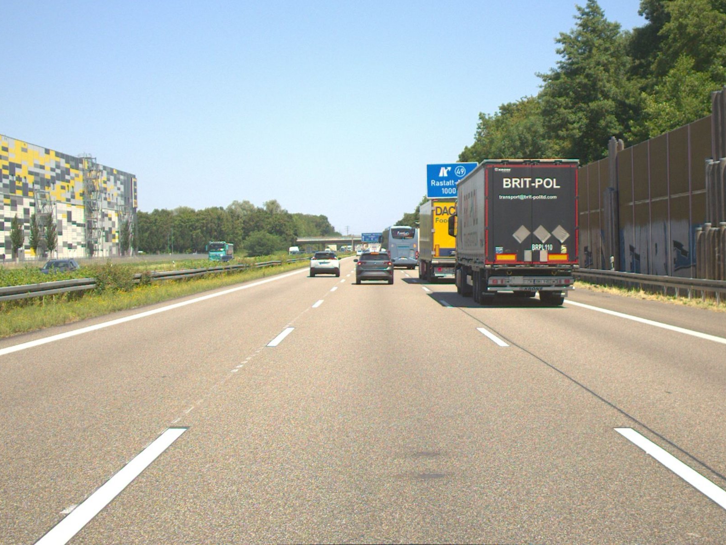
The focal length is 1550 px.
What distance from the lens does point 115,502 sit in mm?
9543

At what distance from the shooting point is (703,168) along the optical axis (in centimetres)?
5450

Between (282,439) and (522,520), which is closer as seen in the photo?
(522,520)

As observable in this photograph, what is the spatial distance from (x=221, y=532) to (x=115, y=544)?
705 millimetres

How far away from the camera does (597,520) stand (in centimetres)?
894

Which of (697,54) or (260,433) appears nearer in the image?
(260,433)

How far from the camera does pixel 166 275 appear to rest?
181 feet

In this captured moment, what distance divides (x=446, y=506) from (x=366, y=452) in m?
2.56

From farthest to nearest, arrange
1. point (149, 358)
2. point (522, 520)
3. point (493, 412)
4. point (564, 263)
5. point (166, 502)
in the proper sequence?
point (564, 263) → point (149, 358) → point (493, 412) → point (166, 502) → point (522, 520)

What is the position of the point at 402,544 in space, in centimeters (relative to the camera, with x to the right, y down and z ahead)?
(21, 142, 816)

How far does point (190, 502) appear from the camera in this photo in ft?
31.5

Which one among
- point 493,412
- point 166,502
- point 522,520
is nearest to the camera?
point 522,520

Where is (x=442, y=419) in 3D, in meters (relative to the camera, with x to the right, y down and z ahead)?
(0.73, 1.33, 14.18)

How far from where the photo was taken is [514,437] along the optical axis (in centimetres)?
1283

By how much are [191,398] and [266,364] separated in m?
4.98

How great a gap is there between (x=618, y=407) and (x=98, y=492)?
22.3 feet

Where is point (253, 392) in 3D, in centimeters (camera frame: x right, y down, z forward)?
(-119, 129, 1689)

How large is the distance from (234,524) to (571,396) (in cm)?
829

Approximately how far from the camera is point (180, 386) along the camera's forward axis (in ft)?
58.1

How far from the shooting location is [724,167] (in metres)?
50.1

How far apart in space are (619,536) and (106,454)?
489cm

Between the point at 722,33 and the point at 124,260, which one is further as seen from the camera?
the point at 722,33

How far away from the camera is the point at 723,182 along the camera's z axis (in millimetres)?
50209
